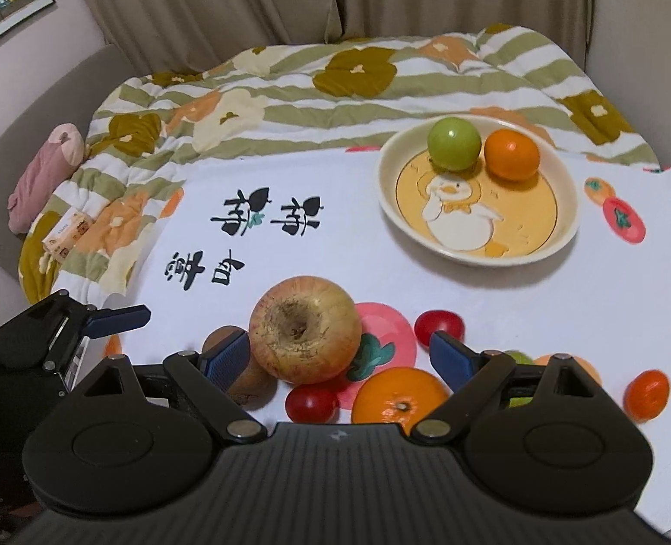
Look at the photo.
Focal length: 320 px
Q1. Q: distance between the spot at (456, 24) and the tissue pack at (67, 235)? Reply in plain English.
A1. Close to 1517 millimeters.

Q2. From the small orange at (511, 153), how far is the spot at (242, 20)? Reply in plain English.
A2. roughly 1282 millimeters

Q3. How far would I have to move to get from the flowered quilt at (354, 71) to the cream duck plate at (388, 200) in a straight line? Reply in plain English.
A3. Around 748 millimeters, point to point.

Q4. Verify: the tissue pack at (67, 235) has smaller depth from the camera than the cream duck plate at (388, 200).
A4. No.

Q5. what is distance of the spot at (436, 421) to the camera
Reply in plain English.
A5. Estimated at 60 millimeters.

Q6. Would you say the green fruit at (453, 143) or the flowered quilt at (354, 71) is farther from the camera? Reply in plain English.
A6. The flowered quilt sits farther back.

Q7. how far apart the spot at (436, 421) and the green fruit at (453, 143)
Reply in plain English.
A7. The distance is about 276 millimeters.

